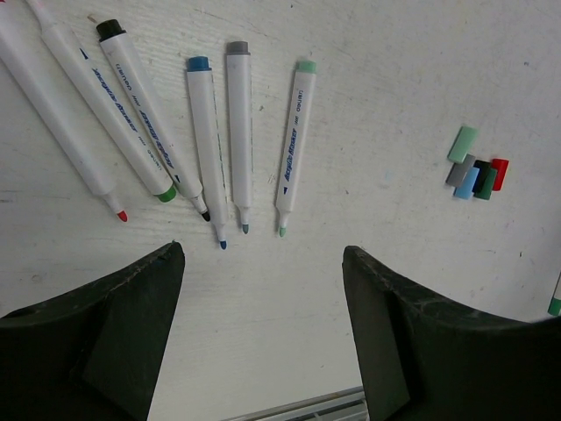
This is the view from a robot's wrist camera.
Which way is the white pen @ [199, 74], left or right of the gripper jaws?

Left.

How much more forward travel do the fingers need to be level with the grey cap @ [238, 47]? Give it in centimeters.

10.1 centimeters.

My fingers vs the green cap @ [166, 196]: how far apart, left to right? Give it in centimeters.

5.3 centimeters left.

If the gripper were to line up with the grey cap @ [238, 47], would it shift left or right?

Left.

Give the depth of the green cap @ [166, 196] relative to the camera. Give it in centimeters.

18.8 centimeters.

How far forward, along the gripper's axis, is the white pen @ [199, 74] from the tips of the jaws? Give it in centimeters.

8.3 centimeters.

